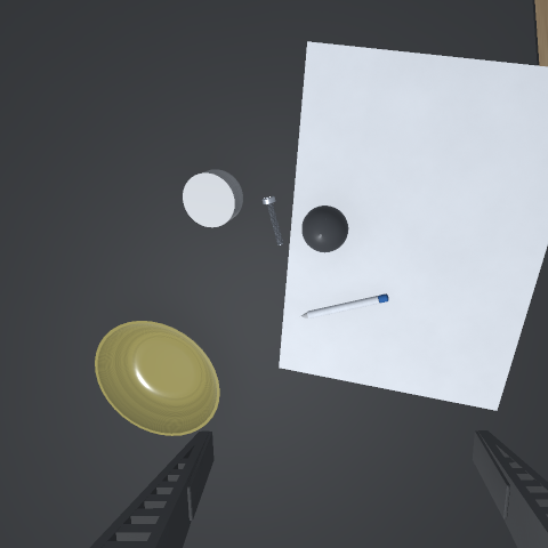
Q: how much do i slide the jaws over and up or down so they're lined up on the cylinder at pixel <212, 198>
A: Shift 10.1 centimetres left and 7.8 centimetres up.
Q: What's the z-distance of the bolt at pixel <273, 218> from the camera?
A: It's roughly 41.3 centimetres from the lens.
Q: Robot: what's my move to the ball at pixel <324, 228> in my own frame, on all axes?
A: The fingertips need to go 0.4 centimetres left, 5.6 centimetres up and 21.3 centimetres forward.
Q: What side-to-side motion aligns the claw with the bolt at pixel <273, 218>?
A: It's 4.9 centimetres left.
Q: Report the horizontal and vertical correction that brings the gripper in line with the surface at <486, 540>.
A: That's 17.4 centimetres right and 29.4 centimetres down.
